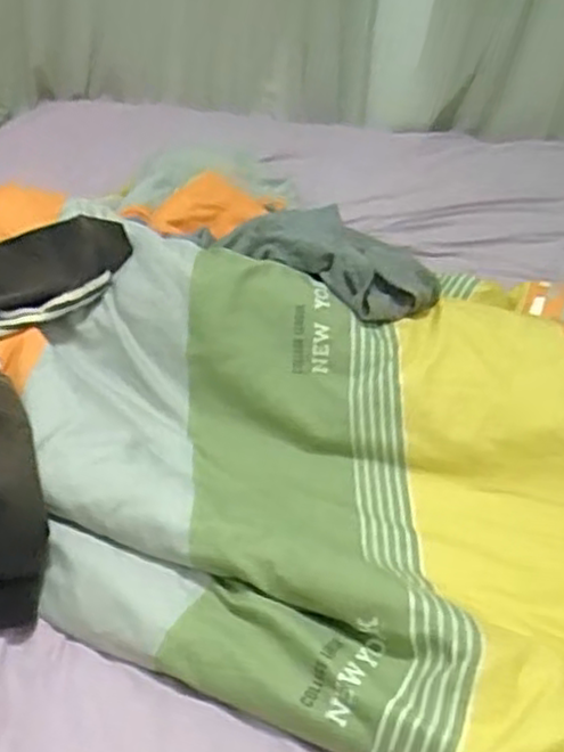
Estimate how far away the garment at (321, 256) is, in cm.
110.9
